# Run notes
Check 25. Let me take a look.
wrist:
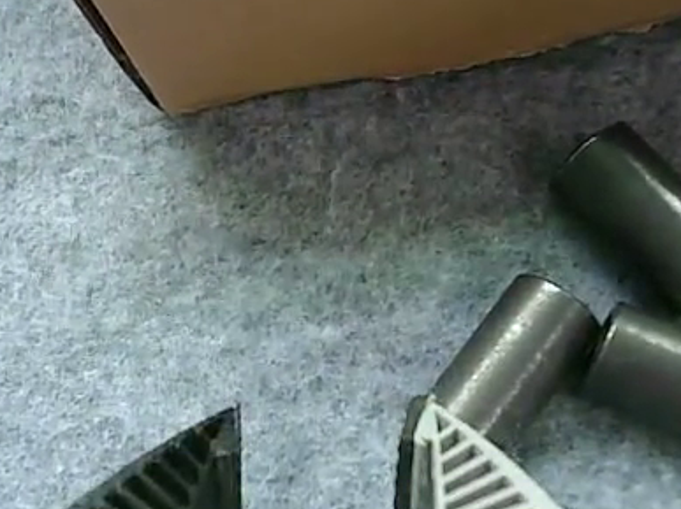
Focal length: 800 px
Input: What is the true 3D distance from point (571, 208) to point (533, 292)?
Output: roughly 2.2 cm
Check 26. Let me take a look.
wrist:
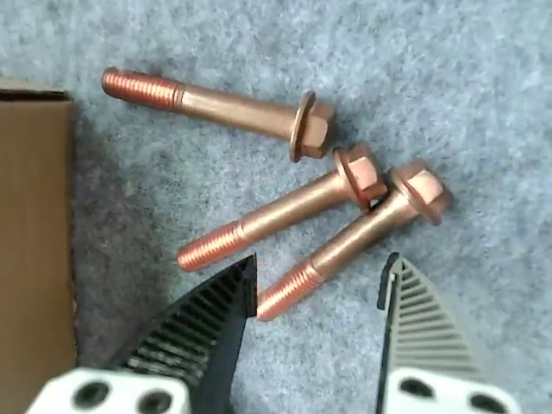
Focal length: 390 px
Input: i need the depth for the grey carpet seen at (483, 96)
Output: roughly 10.6 cm
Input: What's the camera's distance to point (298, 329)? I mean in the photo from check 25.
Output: roughly 14.8 cm
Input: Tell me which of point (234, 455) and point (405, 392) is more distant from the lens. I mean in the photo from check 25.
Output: point (405, 392)
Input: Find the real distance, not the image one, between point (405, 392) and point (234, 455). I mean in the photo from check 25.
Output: roughly 4.1 cm
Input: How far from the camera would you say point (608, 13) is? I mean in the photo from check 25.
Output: roughly 15.0 cm
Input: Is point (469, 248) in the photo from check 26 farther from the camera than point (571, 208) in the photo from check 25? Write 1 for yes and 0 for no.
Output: 0
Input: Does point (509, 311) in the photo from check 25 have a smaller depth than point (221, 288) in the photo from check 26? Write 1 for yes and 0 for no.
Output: 0
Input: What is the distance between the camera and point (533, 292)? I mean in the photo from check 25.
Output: roughly 13.4 cm
